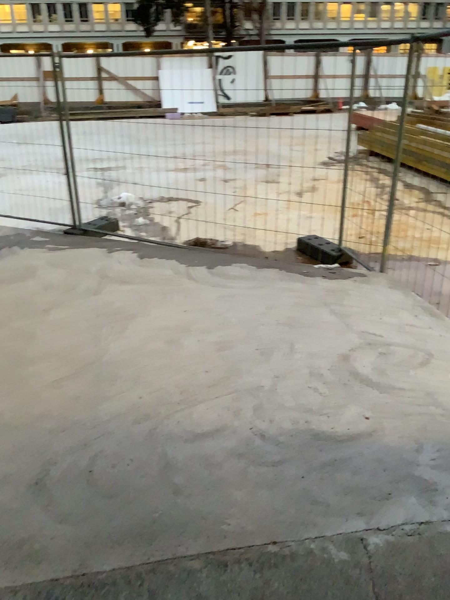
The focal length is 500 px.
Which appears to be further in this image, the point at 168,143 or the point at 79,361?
the point at 168,143

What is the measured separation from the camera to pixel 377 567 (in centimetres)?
150

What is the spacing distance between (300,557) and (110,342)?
1.84 metres

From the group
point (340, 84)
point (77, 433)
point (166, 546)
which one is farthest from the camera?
point (340, 84)

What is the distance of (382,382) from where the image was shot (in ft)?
8.13

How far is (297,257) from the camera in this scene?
4391mm

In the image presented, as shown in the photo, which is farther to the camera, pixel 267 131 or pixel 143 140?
pixel 143 140

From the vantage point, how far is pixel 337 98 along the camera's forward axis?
3.81 metres

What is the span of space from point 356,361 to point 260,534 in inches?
50.9

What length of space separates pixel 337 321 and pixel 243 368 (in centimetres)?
84

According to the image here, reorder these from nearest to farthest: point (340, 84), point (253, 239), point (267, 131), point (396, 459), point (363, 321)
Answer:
point (396, 459)
point (363, 321)
point (340, 84)
point (267, 131)
point (253, 239)

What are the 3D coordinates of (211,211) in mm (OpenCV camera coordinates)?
(-123, -779, 4695)

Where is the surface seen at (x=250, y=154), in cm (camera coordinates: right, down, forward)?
(23, -120, 429)

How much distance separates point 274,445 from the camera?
2.05m

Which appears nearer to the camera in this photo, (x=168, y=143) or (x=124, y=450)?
(x=124, y=450)

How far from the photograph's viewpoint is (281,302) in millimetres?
3514

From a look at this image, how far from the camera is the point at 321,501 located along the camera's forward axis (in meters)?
1.75

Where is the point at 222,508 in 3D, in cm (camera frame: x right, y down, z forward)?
(0, 75, 173)

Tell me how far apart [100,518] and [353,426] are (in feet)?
3.60

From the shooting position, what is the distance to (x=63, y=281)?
4.12 metres

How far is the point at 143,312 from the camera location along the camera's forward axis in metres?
3.46

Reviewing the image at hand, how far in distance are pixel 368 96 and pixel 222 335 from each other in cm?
209

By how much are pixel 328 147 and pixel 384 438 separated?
2.57m
